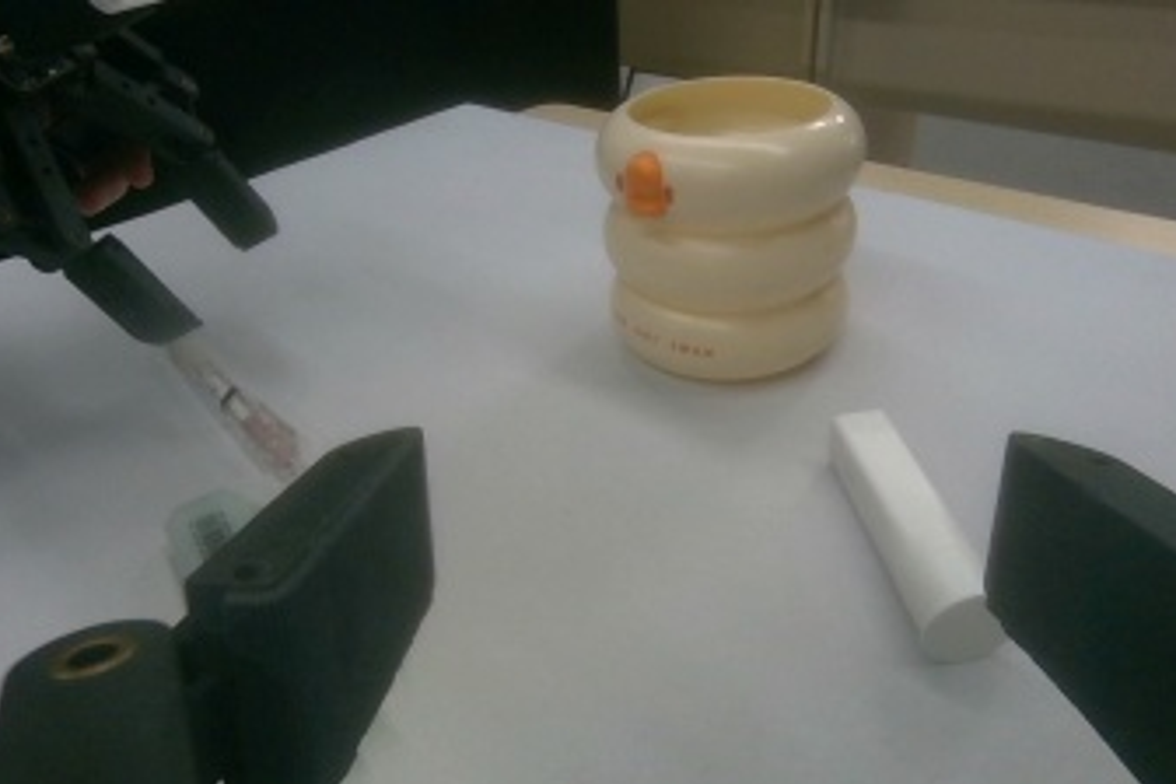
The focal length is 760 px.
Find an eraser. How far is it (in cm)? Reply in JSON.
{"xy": [936, 568], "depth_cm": 20.2}
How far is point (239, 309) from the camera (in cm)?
39.1
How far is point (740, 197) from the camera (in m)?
0.260
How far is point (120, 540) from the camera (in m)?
0.264
